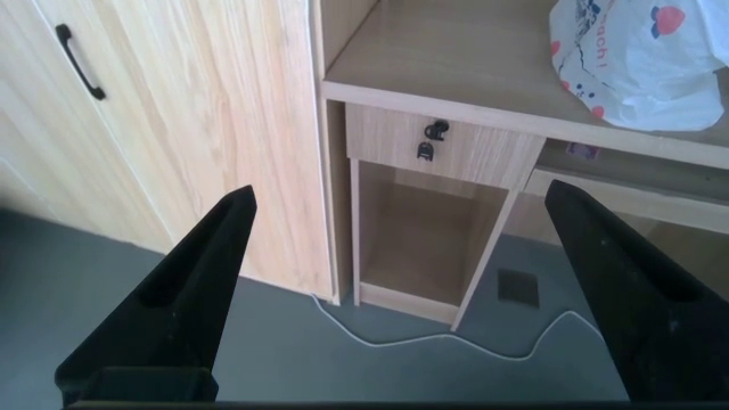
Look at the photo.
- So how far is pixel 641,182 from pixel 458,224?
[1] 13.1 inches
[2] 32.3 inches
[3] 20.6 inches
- [3] 20.6 inches
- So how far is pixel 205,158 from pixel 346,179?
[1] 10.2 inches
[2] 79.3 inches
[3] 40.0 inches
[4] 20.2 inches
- [1] 10.2 inches
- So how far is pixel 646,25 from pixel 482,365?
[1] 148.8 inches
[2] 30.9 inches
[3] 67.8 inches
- [2] 30.9 inches
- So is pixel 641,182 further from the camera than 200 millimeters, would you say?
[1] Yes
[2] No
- [1] Yes
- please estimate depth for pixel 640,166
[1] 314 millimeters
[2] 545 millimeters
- [2] 545 millimeters
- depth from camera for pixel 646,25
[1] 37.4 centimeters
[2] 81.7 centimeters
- [1] 37.4 centimeters
